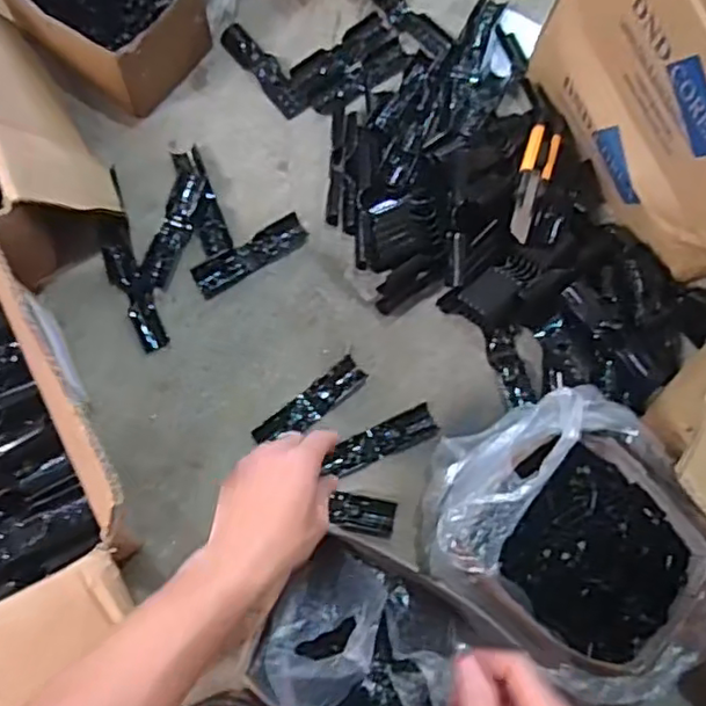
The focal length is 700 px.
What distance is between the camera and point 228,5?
2.720 ft

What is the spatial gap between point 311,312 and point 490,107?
296mm

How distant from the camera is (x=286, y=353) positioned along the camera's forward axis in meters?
0.728

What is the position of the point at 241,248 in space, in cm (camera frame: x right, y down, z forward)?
(-12.0, -11.0, 75.5)

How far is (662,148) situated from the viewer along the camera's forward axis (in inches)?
25.94

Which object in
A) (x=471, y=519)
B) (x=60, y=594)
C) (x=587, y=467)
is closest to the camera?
(x=60, y=594)

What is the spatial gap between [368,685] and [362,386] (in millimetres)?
285

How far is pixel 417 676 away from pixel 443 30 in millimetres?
696

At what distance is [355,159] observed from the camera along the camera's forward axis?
76.7cm

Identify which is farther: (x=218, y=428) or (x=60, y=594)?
(x=218, y=428)

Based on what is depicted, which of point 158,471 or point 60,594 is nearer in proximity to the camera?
point 60,594

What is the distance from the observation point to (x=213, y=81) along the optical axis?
814 mm

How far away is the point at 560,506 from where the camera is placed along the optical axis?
25.50 inches

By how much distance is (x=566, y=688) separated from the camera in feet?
1.931

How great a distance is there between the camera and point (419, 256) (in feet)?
2.389

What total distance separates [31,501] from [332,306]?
35.1 cm

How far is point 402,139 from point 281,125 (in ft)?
0.475

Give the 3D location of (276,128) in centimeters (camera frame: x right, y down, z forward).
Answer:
(-8.7, -25.0, 80.3)

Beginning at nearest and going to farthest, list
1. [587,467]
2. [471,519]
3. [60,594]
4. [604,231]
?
1. [60,594]
2. [471,519]
3. [587,467]
4. [604,231]

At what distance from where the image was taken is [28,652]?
1.683ft

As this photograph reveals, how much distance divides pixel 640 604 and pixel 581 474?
0.124 meters

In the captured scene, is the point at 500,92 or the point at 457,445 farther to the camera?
the point at 500,92

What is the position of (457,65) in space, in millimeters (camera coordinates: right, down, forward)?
(115, -320, 823)
